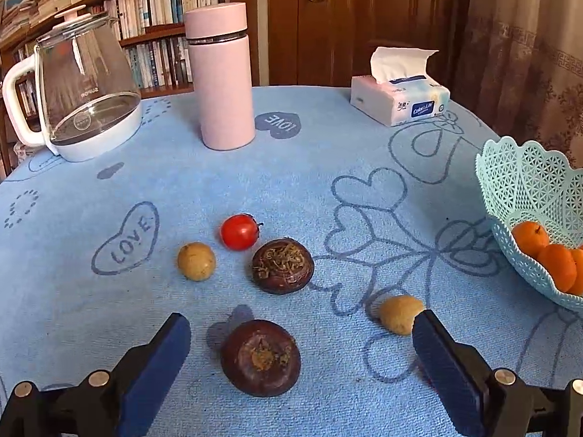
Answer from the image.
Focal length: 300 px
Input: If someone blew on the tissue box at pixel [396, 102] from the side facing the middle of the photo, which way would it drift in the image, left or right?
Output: Right.
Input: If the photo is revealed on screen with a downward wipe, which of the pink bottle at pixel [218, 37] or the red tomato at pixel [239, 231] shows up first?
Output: The pink bottle.
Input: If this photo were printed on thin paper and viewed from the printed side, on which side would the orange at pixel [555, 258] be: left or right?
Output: Right.
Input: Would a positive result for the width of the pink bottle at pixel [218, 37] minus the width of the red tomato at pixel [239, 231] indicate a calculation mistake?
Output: No.
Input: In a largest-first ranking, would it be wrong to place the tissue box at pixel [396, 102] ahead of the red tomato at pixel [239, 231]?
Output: No.
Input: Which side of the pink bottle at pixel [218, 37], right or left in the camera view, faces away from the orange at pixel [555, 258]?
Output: Left.
